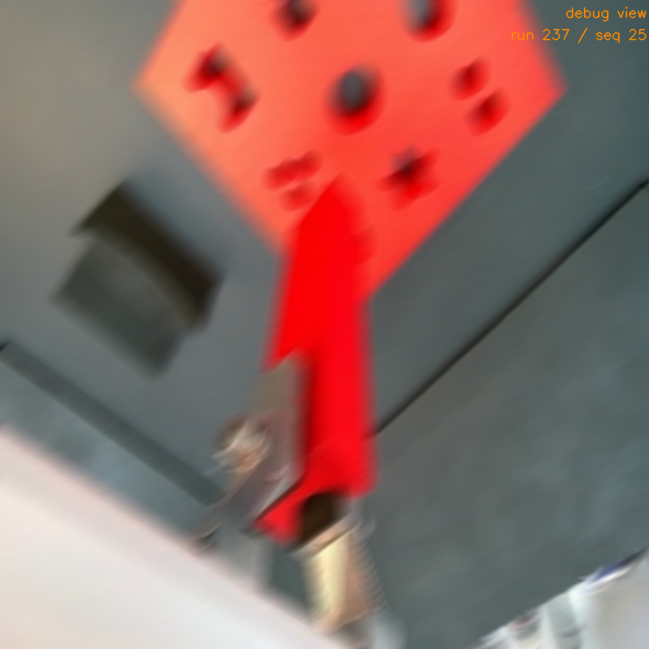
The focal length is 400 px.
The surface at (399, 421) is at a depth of 499 mm.
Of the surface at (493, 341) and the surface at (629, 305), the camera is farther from the surface at (493, 341).
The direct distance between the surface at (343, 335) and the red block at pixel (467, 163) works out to 217 mm.
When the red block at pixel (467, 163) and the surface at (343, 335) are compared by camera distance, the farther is the red block at pixel (467, 163).
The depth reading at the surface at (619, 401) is 369 mm.
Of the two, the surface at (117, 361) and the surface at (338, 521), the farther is the surface at (117, 361).
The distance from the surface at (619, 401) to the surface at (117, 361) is 534 mm.
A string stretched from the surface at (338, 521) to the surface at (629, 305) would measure 377 mm.
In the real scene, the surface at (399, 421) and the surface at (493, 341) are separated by 136 mm, point to point.
